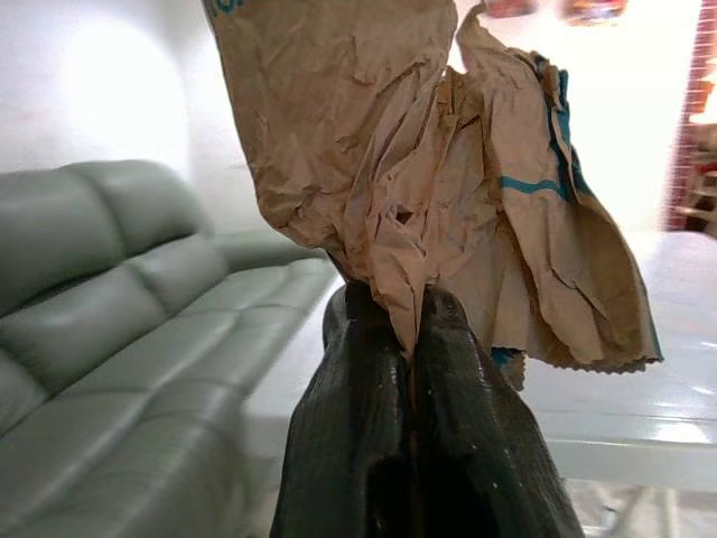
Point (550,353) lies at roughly 122 mm from the camera.
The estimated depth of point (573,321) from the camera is 122 mm.
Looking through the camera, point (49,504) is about 818 mm away.
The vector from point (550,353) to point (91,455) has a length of 1025 mm.
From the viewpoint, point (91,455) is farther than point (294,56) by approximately 796 mm.
